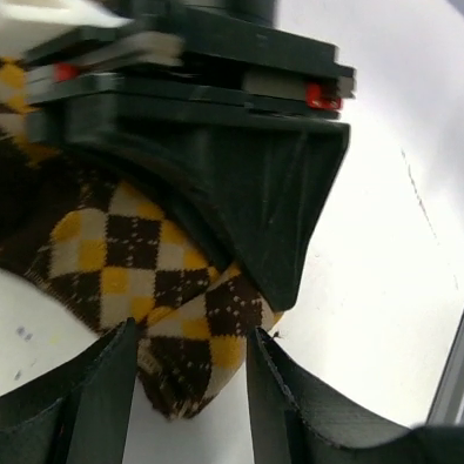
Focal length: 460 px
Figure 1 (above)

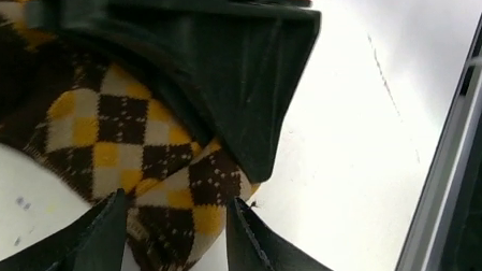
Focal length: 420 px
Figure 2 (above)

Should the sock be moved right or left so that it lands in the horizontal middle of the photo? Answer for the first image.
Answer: right
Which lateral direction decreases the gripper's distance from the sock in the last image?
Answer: left
